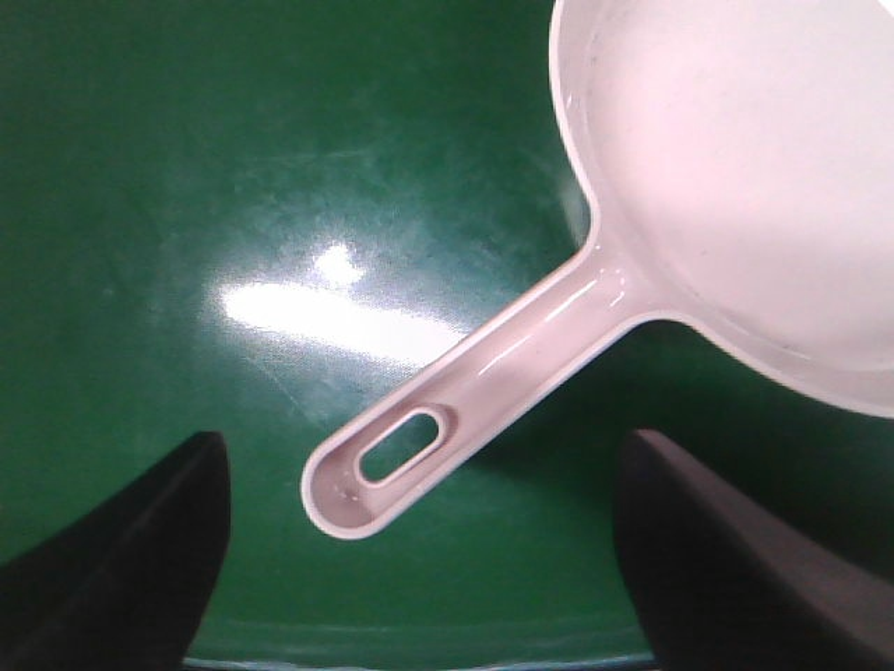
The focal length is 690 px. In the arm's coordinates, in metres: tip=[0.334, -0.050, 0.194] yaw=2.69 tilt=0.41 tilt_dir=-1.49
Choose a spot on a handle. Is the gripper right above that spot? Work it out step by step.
Handle: pixel (482, 385)
Spot straight below the gripper: (488, 395)
Offset right in the image: about -0.001 m
Offset up in the image: about 0.003 m
Image right, in the arm's axes = (cos(yaw), sin(yaw)) = (cos(2.69), sin(2.69)) = (-0.900, 0.436)
Image up, in the arm's axes = (-sin(yaw), cos(yaw)) = (-0.436, -0.900)
Move = offset right * image right + offset up * image up = -0.001 * (-0.900, 0.436) + 0.003 * (-0.436, -0.900) = (0.000, -0.003) m
Target = tip + move = (0.334, -0.050) + (0.000, -0.003) = (0.334, -0.053) m
Distance to move = sqrt(0.000^2 + (-0.003)^2) = 0.003 m
Lined up (within 0.02 m)? 0.003 < 0.02, so yes
